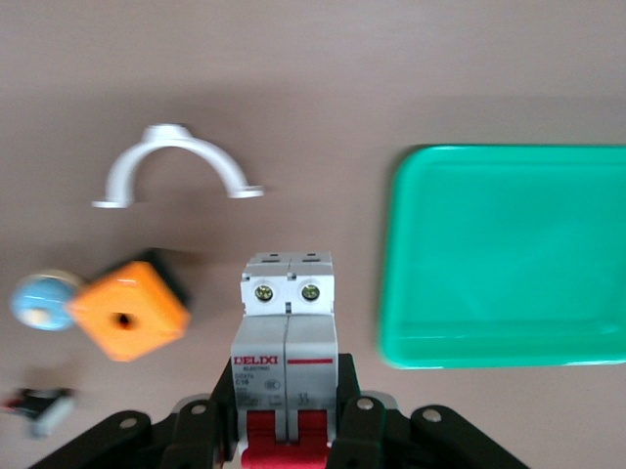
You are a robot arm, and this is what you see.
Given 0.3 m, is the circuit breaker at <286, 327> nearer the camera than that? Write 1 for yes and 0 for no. 1
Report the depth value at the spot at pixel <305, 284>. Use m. 0.150
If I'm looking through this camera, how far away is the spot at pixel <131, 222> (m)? 0.386
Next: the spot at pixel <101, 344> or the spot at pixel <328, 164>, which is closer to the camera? spot at pixel <328, 164>
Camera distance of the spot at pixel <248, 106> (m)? 0.346
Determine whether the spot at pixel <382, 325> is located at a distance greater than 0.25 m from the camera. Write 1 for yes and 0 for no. 1
